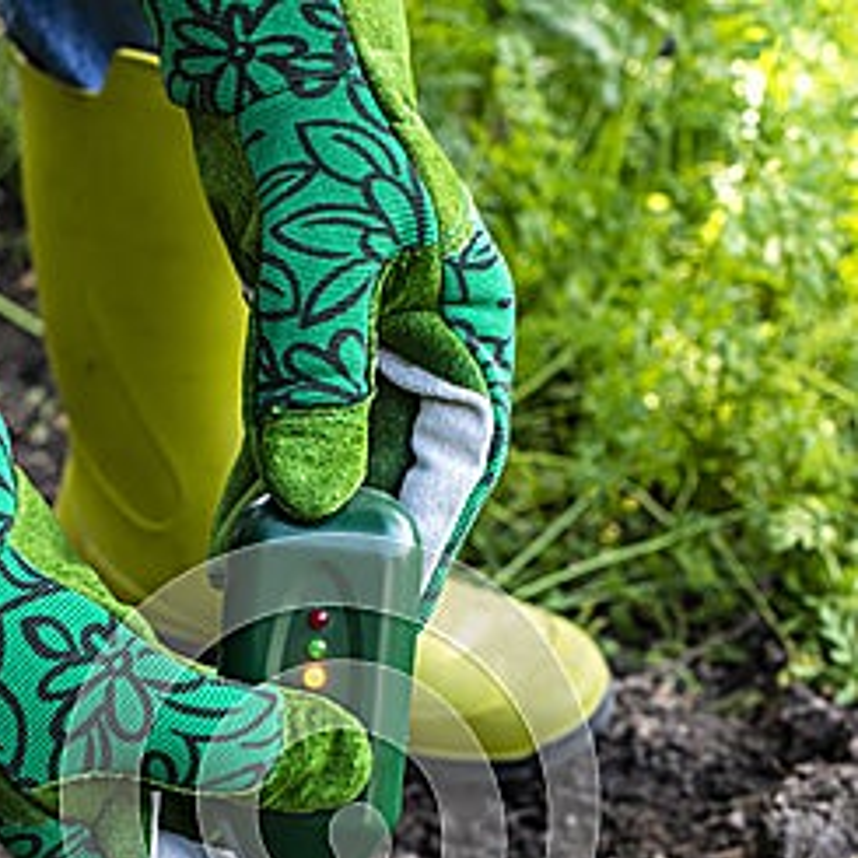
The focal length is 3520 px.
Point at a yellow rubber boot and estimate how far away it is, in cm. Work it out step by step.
Location: (190, 429)
Edge pixels: (22, 64), (499, 765)
Span in the image = sqrt((499 - 22)^2 + (765 - 64)^2) = 848 px
Physical span: about 32.3 cm
Distance = focal length * physical span / span in the image = 3520 * 32.3 / 848 = 134.1 cm
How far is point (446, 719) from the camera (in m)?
1.343
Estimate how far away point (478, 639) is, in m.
1.362
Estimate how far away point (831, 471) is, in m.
1.488
